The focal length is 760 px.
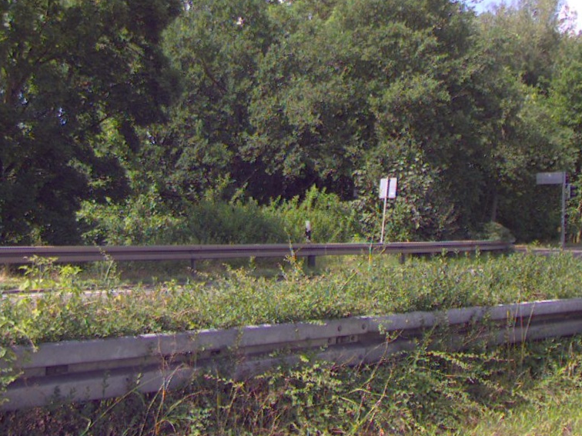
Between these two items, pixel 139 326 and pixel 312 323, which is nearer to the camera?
pixel 139 326

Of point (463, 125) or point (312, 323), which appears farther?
point (463, 125)

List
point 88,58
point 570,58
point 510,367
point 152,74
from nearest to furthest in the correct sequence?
point 510,367 → point 88,58 → point 152,74 → point 570,58

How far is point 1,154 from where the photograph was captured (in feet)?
55.0

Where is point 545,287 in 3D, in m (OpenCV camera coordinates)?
(2.02, 0.54, 6.58)

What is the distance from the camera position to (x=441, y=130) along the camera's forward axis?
27447 mm

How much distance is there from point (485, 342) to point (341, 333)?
1.37m

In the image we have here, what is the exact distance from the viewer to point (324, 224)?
23.5 m

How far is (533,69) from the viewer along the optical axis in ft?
189

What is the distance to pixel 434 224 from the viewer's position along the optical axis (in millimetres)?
25970

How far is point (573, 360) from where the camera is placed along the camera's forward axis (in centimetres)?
635

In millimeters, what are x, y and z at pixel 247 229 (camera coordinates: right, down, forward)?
(-1276, 309, 21403)

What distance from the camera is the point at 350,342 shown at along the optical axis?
194 inches

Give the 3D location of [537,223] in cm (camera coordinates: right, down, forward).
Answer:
(1209, 25, 4074)

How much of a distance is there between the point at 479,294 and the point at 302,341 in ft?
5.89

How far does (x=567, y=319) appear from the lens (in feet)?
21.9

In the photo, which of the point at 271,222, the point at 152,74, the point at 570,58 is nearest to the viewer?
the point at 152,74

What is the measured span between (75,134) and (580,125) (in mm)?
32999

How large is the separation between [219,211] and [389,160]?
669 centimetres

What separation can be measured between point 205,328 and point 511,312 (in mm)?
2911

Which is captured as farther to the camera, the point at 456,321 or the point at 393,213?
the point at 393,213

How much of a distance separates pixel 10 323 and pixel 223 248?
14800 millimetres

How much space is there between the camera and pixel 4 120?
16.1m
